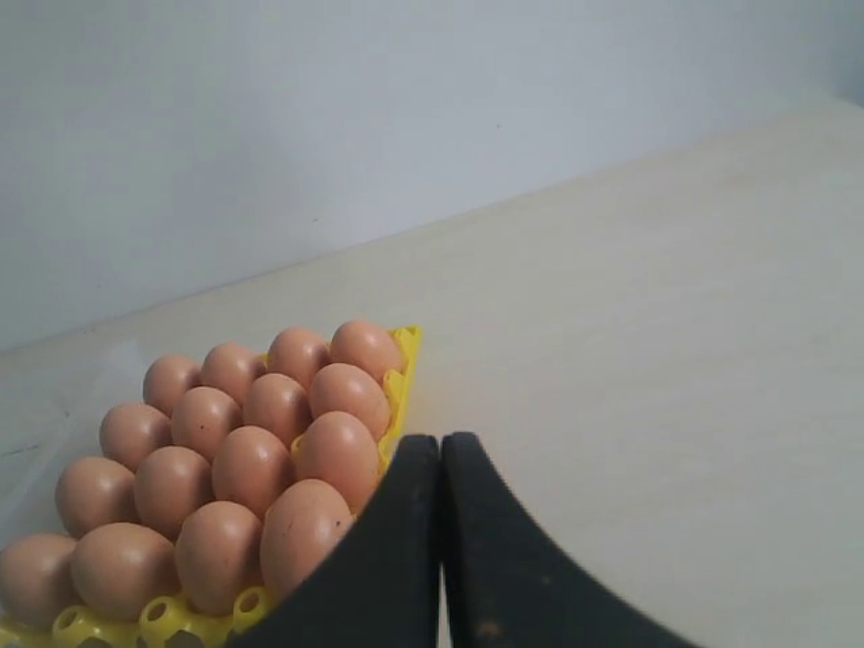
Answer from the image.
**Question:** Taking the neighbour egg located at (343, 388) as reference, does the yellow tray located at (166, 617) lie to the right or left of it in the picture?
**Answer:** Left

**Question:** If the brown egg located at (220, 536) had to go to where the neighbour egg located at (343, 388) is, what would the move be in the camera's left/right, up/down and forward/back directions?
**Answer:** 0.047 m to the right, then 0.058 m up, then 0.064 m forward

**Question:** In this gripper camera view, is the brown egg located at (220, 536) narrow enough to fit between fingers that open to 0.08 m?
**Answer:** Yes

**Question:** which way does the neighbour egg located at (343, 388) move in the image to get to the yellow tray located at (166, 617), up or down?
**Answer:** Down

